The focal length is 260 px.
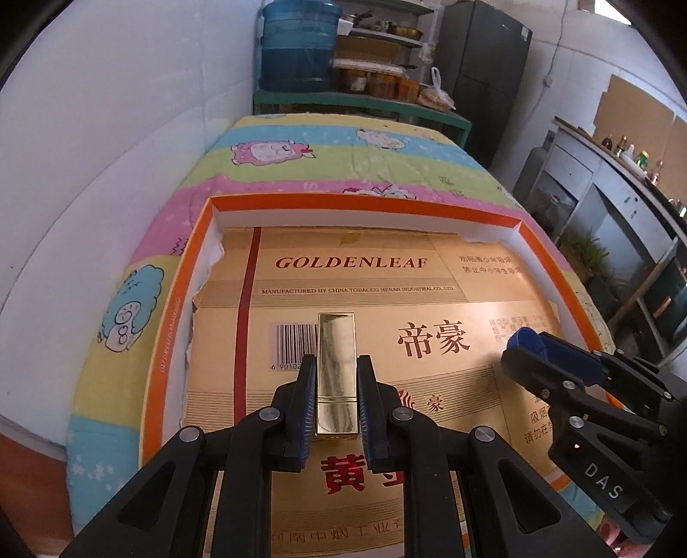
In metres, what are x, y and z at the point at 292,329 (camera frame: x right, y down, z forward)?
(-0.026, 0.019, 0.146)

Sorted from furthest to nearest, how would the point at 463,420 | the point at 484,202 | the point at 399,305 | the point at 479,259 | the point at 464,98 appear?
the point at 464,98 → the point at 484,202 → the point at 479,259 → the point at 399,305 → the point at 463,420

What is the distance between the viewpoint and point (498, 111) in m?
1.410

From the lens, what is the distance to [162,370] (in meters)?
0.101

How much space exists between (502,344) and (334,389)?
0.126 meters

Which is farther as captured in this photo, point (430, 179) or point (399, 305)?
point (430, 179)

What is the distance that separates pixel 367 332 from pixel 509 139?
2.434 meters

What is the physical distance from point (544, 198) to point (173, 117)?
1.642m

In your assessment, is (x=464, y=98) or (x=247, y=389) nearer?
(x=247, y=389)

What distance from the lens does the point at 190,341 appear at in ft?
0.435

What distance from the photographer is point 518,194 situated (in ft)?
4.504

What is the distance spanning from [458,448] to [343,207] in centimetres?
18.3

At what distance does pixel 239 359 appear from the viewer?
13.1 centimetres

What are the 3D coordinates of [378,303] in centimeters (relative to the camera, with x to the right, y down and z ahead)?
(2.5, 0.6, 16.6)

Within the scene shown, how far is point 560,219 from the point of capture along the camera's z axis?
1.016m

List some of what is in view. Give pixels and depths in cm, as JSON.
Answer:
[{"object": "shiny gold rectangular case", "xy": [336, 364], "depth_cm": 11.3}, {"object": "cap", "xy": [526, 338], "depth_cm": 13.2}, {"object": "orange-rimmed tray", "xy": [366, 202], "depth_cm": 20.1}]

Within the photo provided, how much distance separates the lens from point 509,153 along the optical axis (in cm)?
166.1

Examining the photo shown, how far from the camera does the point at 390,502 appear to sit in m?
0.096
